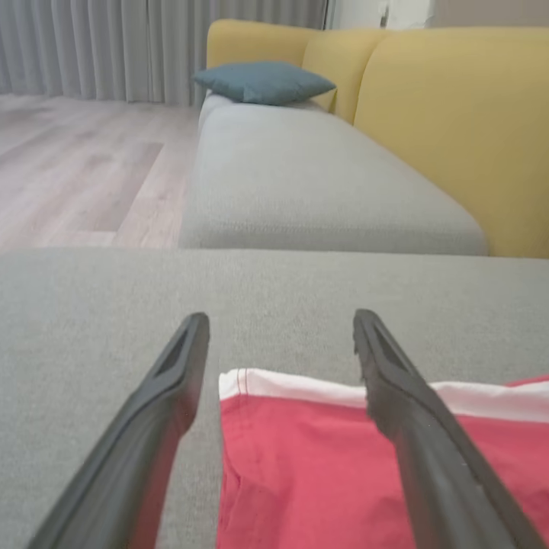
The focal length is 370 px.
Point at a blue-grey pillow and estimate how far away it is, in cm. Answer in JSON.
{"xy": [267, 82], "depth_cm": 152.0}
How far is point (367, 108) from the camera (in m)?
1.40
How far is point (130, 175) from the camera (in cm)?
169.6
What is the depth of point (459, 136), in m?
0.84
